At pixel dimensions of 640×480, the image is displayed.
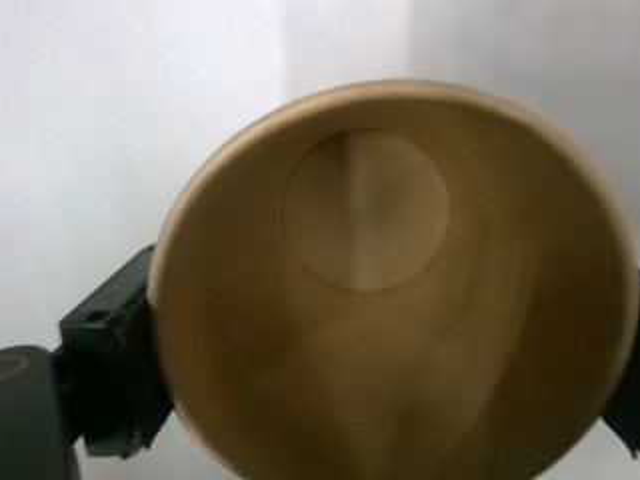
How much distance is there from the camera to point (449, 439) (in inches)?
3.03

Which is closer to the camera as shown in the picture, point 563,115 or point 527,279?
point 527,279

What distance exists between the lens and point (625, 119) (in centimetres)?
12.7

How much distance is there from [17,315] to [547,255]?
0.181 meters

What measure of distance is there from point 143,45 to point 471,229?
110 millimetres

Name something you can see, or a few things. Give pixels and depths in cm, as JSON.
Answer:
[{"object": "cup", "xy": [393, 281], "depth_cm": 14.0}]

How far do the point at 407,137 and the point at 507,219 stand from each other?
0.176ft

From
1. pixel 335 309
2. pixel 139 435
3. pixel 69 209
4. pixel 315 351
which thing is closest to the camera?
pixel 139 435

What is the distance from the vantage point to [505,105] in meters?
0.046

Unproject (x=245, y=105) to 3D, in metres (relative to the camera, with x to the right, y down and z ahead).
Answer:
(-0.023, -0.042, 0.135)

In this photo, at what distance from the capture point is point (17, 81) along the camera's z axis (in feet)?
0.456

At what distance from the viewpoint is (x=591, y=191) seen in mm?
49

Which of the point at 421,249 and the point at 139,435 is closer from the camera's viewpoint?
the point at 139,435

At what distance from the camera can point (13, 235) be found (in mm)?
155

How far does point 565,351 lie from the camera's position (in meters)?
0.067

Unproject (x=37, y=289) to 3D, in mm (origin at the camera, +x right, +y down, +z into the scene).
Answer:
(-104, 18, 161)

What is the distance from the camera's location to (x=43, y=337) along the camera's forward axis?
0.547 feet

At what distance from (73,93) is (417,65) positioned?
108mm
